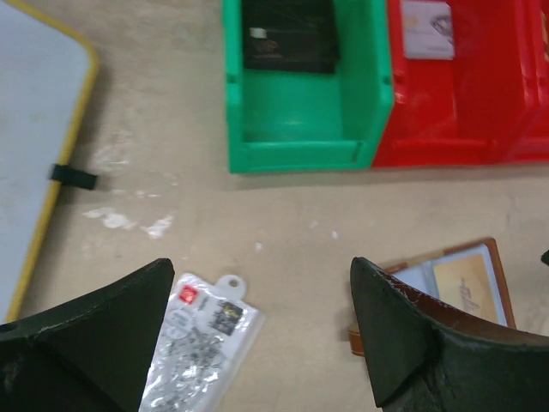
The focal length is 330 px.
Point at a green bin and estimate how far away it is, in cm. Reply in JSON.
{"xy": [290, 120], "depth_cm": 30.8}
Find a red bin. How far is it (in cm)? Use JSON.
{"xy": [461, 111], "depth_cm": 32.7}
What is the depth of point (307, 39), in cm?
30.4
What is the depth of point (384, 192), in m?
0.320
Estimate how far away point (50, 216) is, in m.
0.271
